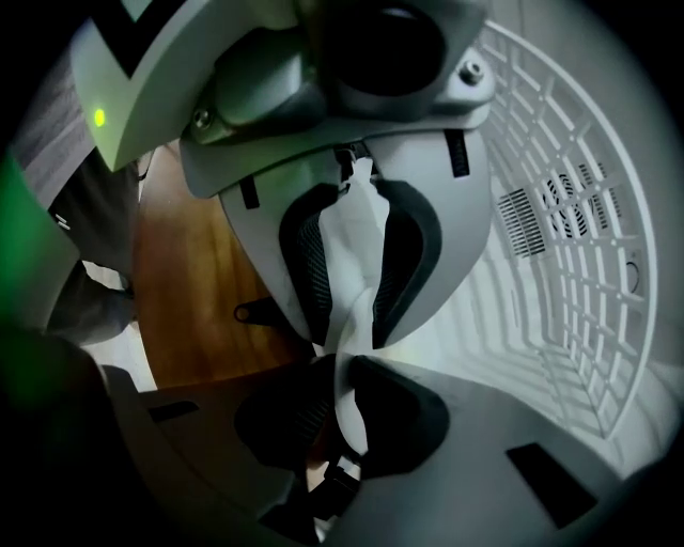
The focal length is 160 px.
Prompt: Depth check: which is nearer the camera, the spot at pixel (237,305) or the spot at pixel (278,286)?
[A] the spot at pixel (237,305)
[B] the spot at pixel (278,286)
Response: B

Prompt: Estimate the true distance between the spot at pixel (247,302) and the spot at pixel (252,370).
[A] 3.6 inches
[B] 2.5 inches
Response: B

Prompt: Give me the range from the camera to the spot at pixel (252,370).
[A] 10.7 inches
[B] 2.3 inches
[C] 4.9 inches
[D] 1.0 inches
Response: C

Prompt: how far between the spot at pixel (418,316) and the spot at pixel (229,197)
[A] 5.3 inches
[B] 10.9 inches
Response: A

